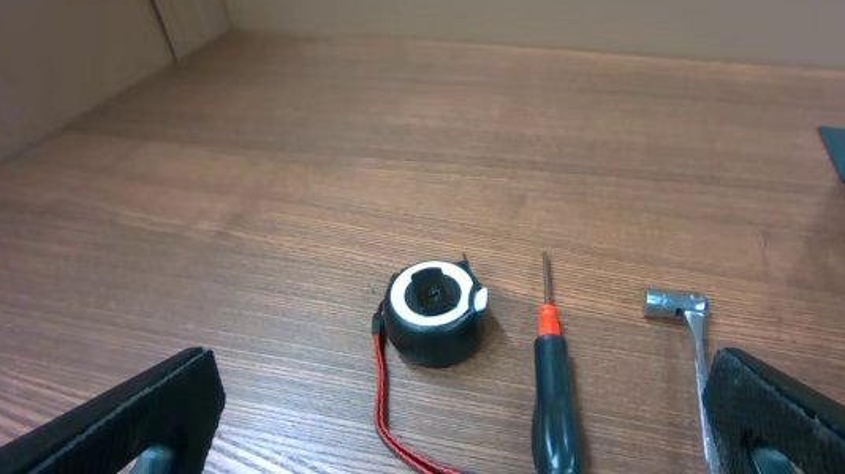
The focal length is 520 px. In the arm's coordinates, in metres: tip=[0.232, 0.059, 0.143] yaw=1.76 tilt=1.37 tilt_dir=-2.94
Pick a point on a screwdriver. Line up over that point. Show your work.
Screwdriver: pixel (556, 444)
Where the gripper would land: below the picture
Error right in the picture ≈ 0.033 m
Error up in the picture ≈ 0.052 m
Picture right, in the arm's axes = (cos(yaw), sin(yaw)) = (cos(1.76), sin(1.76)) = (-0.188, 0.982)
Picture up, in the arm's axes = (-sin(yaw), cos(yaw)) = (-0.982, -0.188)
Move = error right · picture right + error up · picture up = 0.033 · (-0.188, 0.982) + 0.052 · (-0.982, -0.188) = (-0.057, 0.023) m
New position = tip + move = (0.232, 0.059) + (-0.057, 0.023) = (0.175, 0.082) m
Length of the move = √((-0.057)² + 0.023²) = 0.061 m
Already lined up (within 0.02 m)? 0.061 ≥ 0.02, so no
